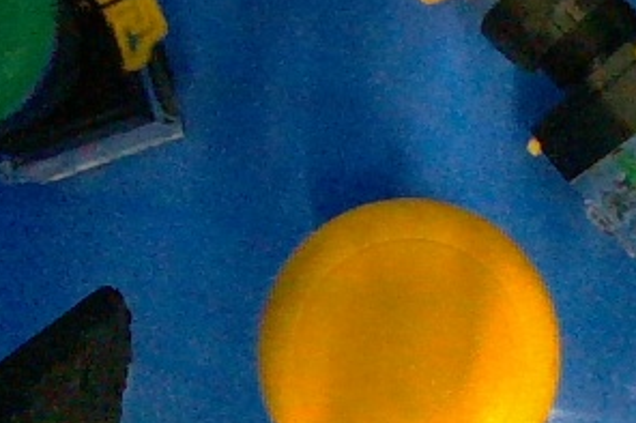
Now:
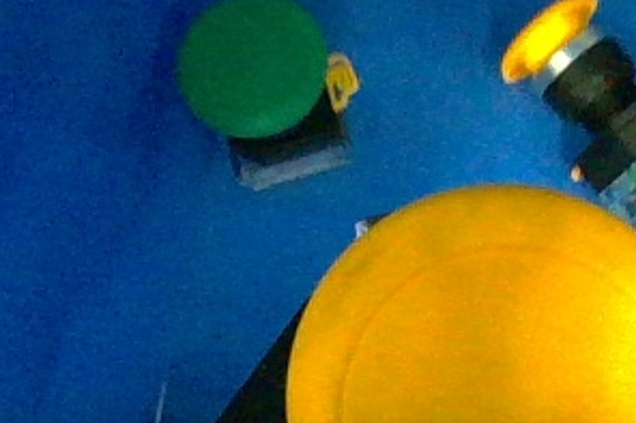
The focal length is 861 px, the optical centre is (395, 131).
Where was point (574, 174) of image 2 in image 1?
[532, 148]
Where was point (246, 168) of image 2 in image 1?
[8, 162]
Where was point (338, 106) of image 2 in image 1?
[134, 62]
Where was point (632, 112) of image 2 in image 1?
[625, 58]
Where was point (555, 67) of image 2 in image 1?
out of view
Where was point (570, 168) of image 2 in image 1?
[526, 139]
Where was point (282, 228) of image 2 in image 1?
[87, 244]
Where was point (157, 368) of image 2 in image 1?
out of view
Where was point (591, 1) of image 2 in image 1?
out of view
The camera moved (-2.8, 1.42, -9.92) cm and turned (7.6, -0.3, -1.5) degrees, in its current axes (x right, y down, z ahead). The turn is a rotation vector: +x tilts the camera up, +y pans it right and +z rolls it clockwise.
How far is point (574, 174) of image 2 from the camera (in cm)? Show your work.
Match in image 1: (532, 148)
Lens distortion: small
With the camera's turn undone = (532, 148) rotated by (-7.6, 0.3, 1.5) degrees = (536, 267)
Parallax in y = 267 - 174 = 93 px
Pixels from centre = 267 - 131 = 136 px
Depth = (focal length * move down - pixels from centre * move ahead) / parallax = (861 * 1.42 - 136 * (-9.92)) / 93 = (1222.62 - (-1349.12)) / 93 = 2571.74 / 93 = 27.7 cm
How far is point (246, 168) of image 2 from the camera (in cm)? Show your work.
Match in image 1: (8, 162)
Lens distortion: small
With the camera's turn undone = (8, 162) rotated by (-7.6, 0.3, 1.5) degrees = (6, 267)
Parallax in x = 6 - 246 = -240 px
Pixels from centre = 6 - 395 = -389 px
Depth = (focal length * move right - pixels from centre * move ahead) / parallax = (861 * (-2.8) - (-389) * (-9.92)) / (-240) = (-2410.8 - 3858.88) / (-240) = -6269.68 / (-240) = 26.1 cm
